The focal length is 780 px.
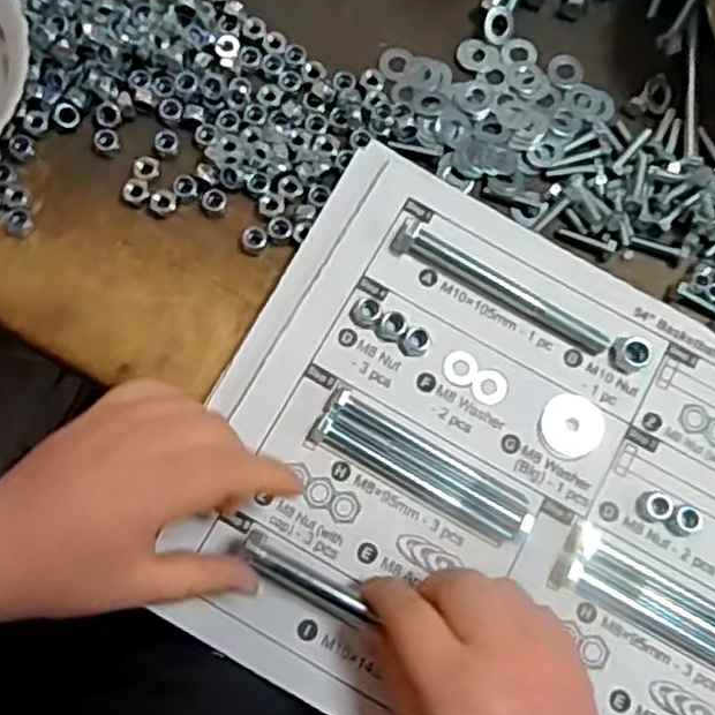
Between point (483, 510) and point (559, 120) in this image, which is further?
point (559, 120)

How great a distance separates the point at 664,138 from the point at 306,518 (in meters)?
0.271

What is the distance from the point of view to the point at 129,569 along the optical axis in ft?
0.912

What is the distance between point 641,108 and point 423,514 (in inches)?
9.61

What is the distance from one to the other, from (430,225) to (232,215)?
10.1 cm

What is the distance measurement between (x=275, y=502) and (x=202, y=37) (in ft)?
0.801

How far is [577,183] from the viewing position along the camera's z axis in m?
0.403

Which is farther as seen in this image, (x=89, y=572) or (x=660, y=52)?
(x=660, y=52)

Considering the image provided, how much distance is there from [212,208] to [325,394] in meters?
0.115

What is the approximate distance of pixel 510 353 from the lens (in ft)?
1.227

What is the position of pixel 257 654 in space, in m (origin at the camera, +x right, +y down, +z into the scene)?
(-0.043, 0.129, 0.336)

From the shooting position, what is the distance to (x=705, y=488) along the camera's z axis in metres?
0.362

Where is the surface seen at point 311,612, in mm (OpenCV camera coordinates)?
(-20, 112, 340)

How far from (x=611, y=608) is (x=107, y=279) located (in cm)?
28.4

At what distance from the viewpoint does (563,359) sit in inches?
14.78

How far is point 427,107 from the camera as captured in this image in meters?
0.412

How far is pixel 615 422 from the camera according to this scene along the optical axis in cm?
36.8

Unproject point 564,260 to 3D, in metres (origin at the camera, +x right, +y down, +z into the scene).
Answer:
(0.103, -0.049, 0.392)

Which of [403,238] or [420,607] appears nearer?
[420,607]

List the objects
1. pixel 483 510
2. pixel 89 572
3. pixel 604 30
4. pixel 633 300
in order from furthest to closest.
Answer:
pixel 604 30 > pixel 633 300 > pixel 483 510 > pixel 89 572

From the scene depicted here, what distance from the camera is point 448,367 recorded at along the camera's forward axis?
1.216ft

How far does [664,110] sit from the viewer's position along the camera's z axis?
1.376 ft

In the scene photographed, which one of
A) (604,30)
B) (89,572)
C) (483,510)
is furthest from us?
(604,30)
